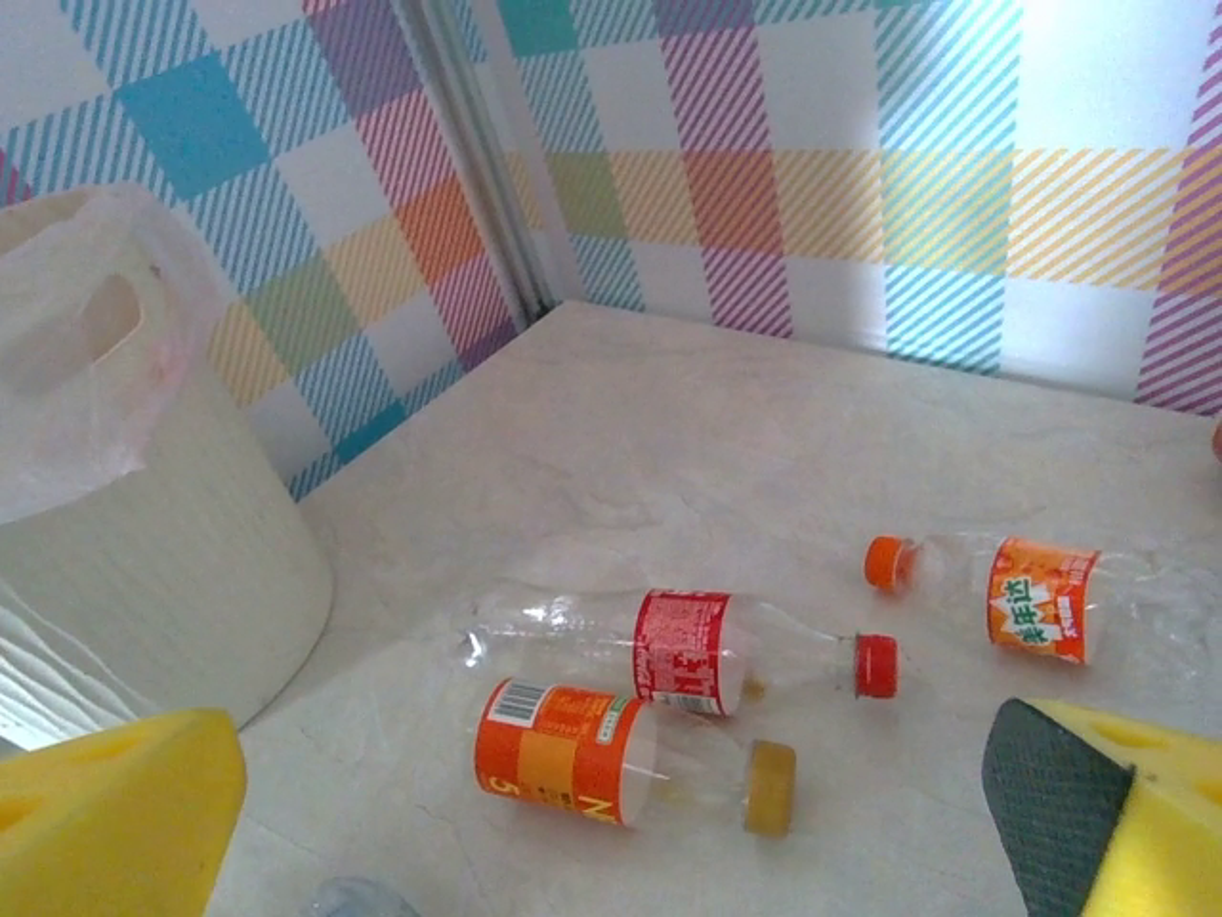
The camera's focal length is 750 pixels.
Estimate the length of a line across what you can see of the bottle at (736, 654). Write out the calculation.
Physical size ≈ 24.3 cm
Endpoints: (465, 632), (895, 668)
Size in the image = sqrt((895 - 465)^2 + (668 - 632)^2) = 432 px
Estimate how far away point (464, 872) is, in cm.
37.4
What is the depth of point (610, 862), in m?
0.360
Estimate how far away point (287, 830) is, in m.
0.421
